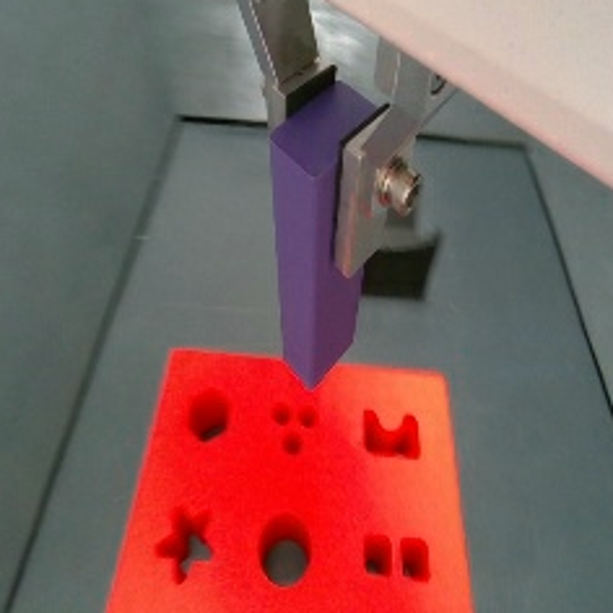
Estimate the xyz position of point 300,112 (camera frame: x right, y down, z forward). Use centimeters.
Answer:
(-0.2, -4.8, 13.4)

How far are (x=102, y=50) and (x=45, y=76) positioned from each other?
9.2cm

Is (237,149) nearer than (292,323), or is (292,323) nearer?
(292,323)

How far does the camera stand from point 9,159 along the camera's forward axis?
0.37 metres

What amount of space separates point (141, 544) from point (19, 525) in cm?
11.6

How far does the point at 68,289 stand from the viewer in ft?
1.26

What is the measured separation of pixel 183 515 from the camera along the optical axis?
285 millimetres

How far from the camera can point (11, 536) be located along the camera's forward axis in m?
0.30

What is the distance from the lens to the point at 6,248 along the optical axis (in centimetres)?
34.7

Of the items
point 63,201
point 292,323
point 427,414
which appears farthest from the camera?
point 63,201

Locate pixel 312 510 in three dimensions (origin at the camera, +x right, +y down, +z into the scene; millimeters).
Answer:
(4, 107, 284)

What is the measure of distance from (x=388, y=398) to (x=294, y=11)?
0.25m

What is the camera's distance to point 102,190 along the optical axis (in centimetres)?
44.0

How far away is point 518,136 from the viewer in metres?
0.58

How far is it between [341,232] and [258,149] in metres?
0.46

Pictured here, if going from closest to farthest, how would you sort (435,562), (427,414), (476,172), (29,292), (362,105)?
(362,105), (435,562), (427,414), (29,292), (476,172)

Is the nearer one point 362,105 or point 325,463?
point 362,105

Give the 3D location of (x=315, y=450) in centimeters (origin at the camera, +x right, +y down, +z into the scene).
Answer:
(0.7, 8.1, 30.4)

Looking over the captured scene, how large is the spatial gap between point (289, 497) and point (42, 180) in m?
0.33

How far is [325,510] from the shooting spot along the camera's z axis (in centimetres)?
28.4

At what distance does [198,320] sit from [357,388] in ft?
0.59

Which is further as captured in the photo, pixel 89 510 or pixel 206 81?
pixel 206 81

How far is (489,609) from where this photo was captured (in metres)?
0.30
